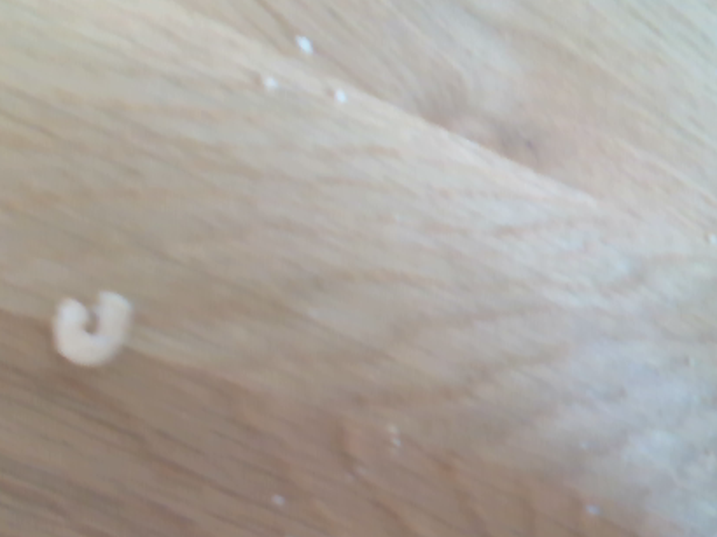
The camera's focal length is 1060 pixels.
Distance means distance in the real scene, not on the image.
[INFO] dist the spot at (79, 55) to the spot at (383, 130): 5 cm
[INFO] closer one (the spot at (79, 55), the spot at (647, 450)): the spot at (79, 55)
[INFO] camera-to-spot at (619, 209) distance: 19 cm
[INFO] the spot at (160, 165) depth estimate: 15 cm
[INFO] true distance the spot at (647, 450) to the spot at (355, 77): 8 cm
